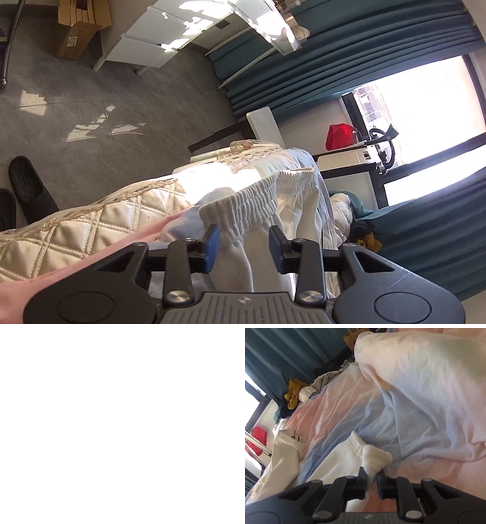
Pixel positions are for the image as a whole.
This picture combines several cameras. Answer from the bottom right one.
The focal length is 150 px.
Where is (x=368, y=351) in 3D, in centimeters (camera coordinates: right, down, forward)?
(1.0, -24.5, 46.7)

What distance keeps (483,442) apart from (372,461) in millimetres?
144

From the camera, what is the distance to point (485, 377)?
14.8cm

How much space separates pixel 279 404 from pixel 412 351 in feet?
4.725

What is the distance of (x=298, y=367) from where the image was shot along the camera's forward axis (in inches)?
58.80

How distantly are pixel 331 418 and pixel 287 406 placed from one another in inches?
40.97

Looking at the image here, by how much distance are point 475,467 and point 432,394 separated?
15.1 centimetres

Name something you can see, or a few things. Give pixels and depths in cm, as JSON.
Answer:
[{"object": "white garment", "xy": [287, 448], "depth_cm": 51.9}, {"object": "bulky duvet", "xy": [449, 366], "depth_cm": 19.0}, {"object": "trousers", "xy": [375, 457], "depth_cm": 12.3}]

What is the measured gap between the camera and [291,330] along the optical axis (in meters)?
1.322

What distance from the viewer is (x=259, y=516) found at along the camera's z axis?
0.148 feet

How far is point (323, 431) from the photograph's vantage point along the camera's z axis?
18.08 inches

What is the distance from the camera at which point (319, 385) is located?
118.2 cm

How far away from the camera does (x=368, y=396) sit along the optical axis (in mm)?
449

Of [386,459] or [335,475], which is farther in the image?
[335,475]

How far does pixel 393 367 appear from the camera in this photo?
34.5 centimetres

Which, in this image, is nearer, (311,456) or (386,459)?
(386,459)

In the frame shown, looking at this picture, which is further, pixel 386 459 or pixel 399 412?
pixel 399 412

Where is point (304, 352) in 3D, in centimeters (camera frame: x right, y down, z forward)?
(-66.7, -82.1, 147.4)
